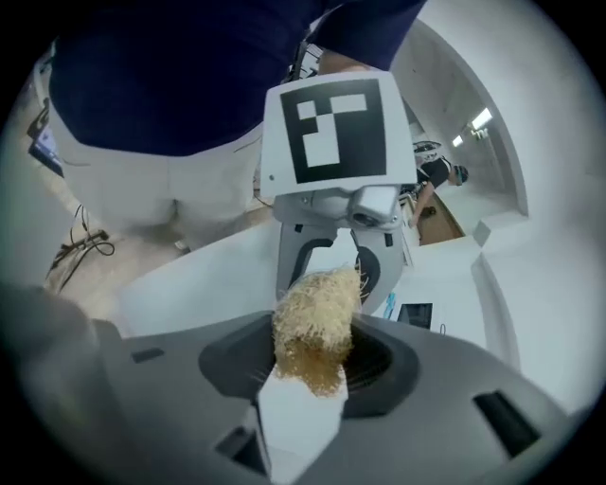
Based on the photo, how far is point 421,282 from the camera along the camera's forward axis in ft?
4.100

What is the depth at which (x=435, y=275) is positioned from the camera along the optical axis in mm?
1220

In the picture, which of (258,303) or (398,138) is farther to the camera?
(258,303)

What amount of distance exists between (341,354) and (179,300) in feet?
0.871

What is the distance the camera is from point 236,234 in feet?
0.903

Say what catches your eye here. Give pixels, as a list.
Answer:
- loofah (314, 317)

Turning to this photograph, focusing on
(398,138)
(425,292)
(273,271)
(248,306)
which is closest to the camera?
(398,138)

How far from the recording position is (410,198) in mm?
2101

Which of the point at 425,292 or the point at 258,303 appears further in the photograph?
the point at 425,292

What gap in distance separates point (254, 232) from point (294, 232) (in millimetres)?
198

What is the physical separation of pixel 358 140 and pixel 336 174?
0.092 feet

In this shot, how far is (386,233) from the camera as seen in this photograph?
4.84 inches

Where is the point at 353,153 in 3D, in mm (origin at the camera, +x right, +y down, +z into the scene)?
(32, -59, 86)

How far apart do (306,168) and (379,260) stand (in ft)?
0.347

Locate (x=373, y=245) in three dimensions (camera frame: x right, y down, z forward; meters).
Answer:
(0.062, 0.005, 0.126)

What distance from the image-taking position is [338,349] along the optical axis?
64 mm

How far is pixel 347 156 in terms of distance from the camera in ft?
0.289

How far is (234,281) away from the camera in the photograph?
25.2 centimetres
